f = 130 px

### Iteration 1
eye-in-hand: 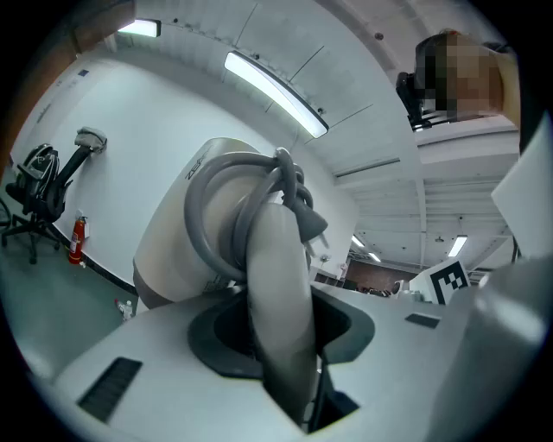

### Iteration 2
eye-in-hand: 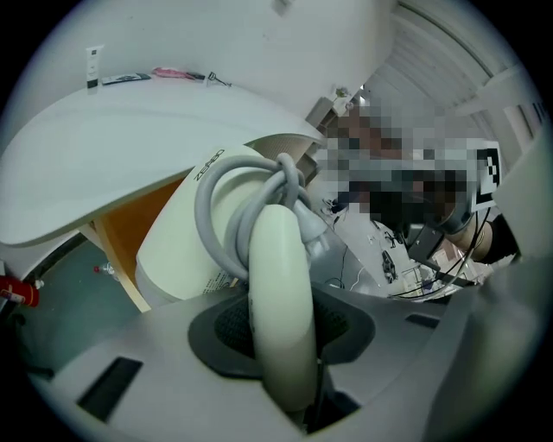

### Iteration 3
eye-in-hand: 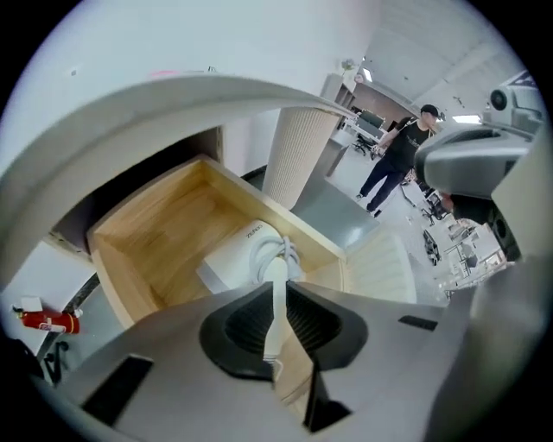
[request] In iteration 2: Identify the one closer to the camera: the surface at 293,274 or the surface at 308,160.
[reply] I'd say the surface at 293,274.
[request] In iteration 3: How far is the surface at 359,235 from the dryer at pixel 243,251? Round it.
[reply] approx 1.46 metres
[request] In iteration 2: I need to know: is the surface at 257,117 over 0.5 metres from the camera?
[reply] Nope.
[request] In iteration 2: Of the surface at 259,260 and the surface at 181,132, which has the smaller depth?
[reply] The surface at 259,260 is closest.
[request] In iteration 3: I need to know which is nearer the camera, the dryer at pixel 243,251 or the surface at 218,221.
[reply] The dryer at pixel 243,251, I think.
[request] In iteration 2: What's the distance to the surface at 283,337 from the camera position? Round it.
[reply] That's 0.06 metres.
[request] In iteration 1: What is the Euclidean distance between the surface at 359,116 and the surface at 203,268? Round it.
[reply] roughly 1.73 metres
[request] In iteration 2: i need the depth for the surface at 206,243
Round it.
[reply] 0.07 metres or so.
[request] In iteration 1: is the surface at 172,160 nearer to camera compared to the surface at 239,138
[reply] Yep.
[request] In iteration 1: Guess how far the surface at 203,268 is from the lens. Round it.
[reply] 0.08 metres or so.
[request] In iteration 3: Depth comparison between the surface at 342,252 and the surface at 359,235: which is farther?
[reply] It would be the surface at 359,235.
